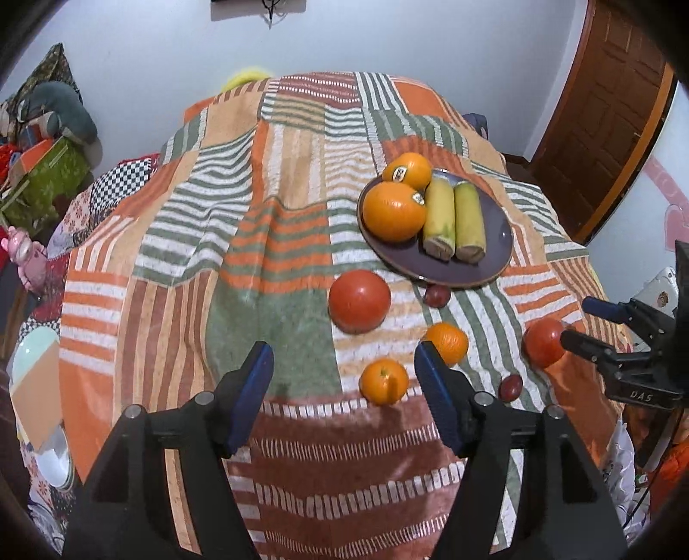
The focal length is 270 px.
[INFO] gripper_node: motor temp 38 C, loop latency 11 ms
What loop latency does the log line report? 11 ms
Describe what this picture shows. Black robot grippers reach over a bed with a colorful cover, where fruit lies around a dark plate holding more fruit and two long, pale green-yellow items.
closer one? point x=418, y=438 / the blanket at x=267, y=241 Point x=418, y=438.
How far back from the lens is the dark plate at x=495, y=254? ~26.7 centimeters.
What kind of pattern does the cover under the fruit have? It has a patchwork pattern with many striped patches.
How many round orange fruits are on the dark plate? There are two round orange fruits on the plate.
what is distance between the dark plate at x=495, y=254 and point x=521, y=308 ~6.8 centimeters.
